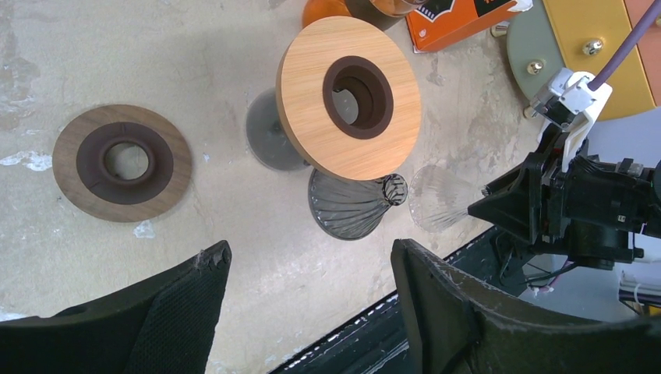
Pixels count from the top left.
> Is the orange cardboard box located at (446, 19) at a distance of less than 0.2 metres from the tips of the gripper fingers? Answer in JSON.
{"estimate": false}
